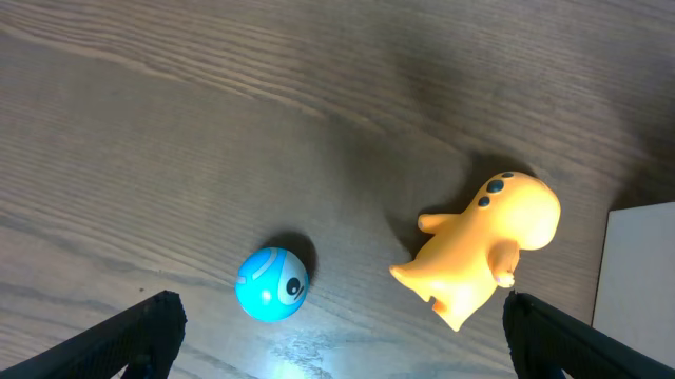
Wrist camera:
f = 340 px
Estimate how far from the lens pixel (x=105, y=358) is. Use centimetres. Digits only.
6.6

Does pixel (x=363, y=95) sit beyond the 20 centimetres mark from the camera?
Yes

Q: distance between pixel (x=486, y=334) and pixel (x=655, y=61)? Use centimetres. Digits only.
31.9

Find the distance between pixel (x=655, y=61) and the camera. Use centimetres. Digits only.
33.9

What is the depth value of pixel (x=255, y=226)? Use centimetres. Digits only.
32.7

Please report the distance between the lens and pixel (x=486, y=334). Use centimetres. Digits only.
30.3

